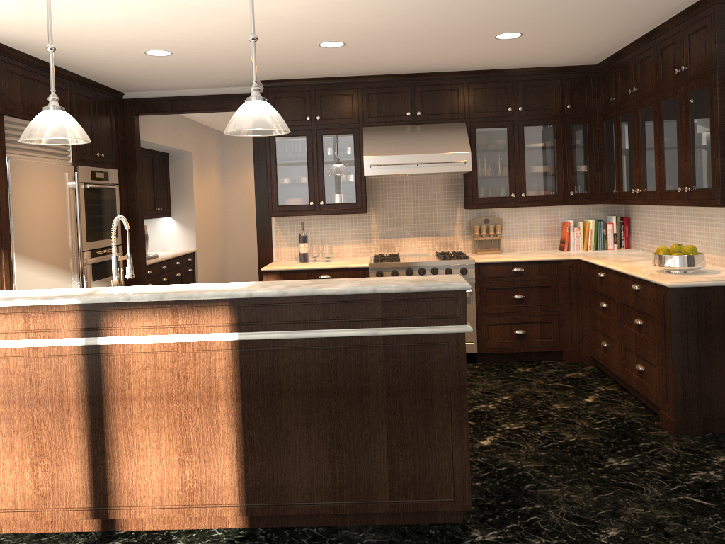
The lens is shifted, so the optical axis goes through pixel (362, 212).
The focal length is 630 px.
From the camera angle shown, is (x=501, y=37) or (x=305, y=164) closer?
(x=501, y=37)

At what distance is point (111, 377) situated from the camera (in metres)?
2.77

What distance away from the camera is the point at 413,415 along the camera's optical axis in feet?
8.97

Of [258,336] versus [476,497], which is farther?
[476,497]

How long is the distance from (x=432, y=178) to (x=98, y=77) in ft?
10.2

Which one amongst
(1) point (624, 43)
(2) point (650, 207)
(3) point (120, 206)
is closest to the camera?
(1) point (624, 43)

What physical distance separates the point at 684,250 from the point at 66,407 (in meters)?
3.64

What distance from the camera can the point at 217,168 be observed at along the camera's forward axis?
9294 mm

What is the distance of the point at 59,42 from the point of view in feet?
13.6

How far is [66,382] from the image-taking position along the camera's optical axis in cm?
278

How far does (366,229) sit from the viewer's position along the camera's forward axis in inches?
237

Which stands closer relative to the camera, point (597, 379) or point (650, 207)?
point (597, 379)

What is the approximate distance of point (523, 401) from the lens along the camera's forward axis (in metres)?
4.40

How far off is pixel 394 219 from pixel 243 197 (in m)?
4.20

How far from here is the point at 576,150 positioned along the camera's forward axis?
5651 mm

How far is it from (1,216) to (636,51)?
4.67 m

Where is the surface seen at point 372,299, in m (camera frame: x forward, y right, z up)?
(2.72, 0.04, -0.38)

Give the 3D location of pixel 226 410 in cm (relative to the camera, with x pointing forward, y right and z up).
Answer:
(276, -60, -87)

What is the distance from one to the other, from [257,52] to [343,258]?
2.17 m

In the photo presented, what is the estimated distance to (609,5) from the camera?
3.81 m

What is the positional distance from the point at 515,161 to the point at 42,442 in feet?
14.1

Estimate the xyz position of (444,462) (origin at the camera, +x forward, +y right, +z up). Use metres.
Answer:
(2.73, 0.36, -1.09)

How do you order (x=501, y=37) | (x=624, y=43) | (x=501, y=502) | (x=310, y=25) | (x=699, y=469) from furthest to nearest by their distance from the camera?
(x=624, y=43) > (x=501, y=37) > (x=310, y=25) > (x=699, y=469) > (x=501, y=502)
